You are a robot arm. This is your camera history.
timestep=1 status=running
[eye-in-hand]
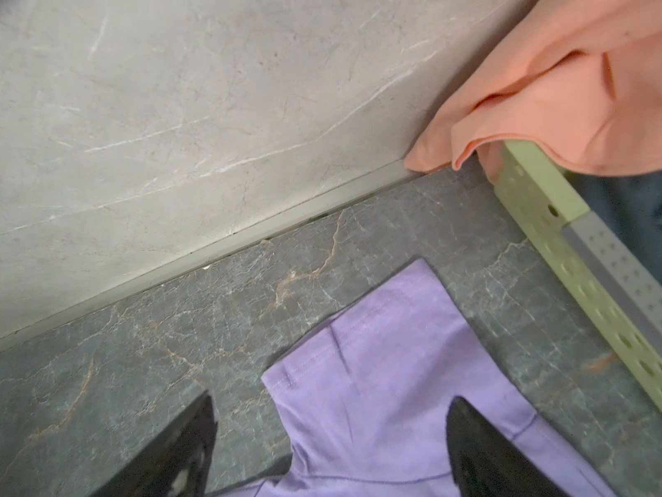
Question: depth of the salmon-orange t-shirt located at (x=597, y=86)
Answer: 139 millimeters

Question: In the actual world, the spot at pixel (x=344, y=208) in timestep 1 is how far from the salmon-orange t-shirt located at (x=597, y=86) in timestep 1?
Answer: 186 millimeters

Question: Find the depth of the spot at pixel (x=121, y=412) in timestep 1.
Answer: 300 millimeters

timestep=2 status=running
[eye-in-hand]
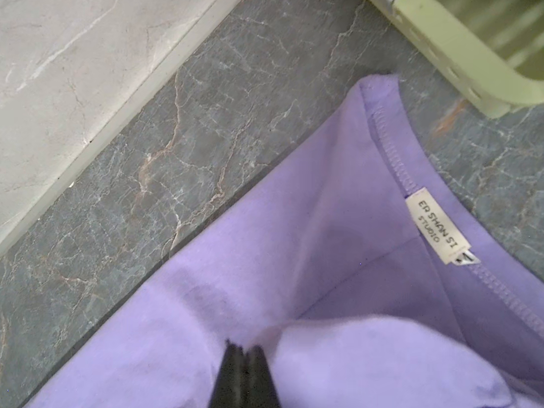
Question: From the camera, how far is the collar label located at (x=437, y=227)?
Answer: 207 millimeters

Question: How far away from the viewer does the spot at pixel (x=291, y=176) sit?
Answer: 240 millimeters

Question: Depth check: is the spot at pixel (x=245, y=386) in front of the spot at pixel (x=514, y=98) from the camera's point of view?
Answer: yep

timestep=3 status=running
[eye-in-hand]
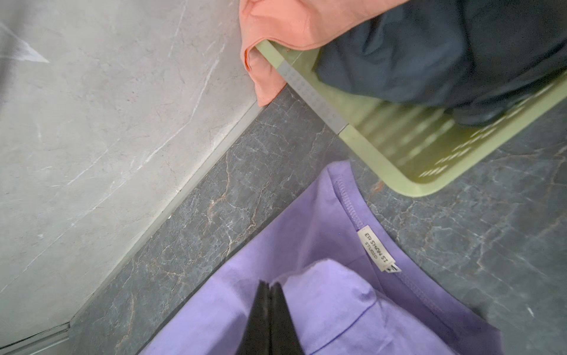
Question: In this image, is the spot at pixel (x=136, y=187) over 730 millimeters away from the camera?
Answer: nope

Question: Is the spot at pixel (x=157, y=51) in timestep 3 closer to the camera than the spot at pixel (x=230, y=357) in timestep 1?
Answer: yep

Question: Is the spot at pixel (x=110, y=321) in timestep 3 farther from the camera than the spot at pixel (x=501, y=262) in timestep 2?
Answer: yep

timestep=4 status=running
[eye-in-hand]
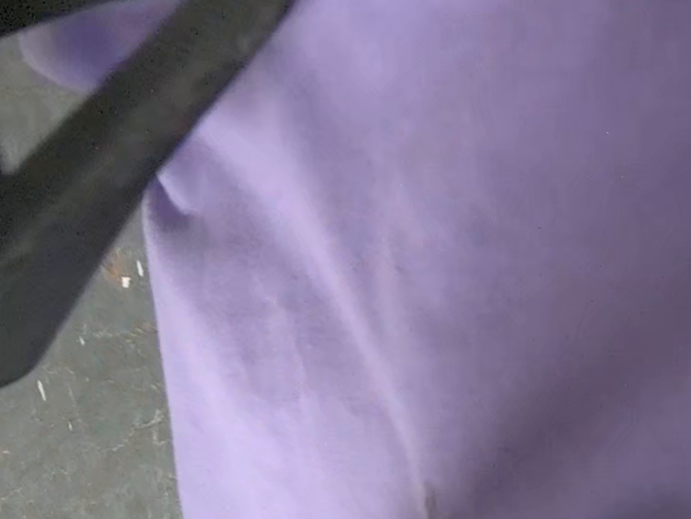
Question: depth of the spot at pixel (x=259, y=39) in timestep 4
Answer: 98 millimeters

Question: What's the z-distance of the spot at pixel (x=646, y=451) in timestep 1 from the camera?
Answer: 161 millimeters

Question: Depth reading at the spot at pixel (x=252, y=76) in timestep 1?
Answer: 177 millimeters

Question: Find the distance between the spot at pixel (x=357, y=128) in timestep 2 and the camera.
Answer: 212 millimeters

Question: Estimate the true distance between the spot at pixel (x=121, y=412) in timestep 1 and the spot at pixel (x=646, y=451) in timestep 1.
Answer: 436 millimeters

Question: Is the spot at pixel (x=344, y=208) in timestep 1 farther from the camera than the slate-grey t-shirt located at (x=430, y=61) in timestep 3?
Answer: yep

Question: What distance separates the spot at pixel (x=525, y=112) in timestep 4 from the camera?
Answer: 79 millimeters

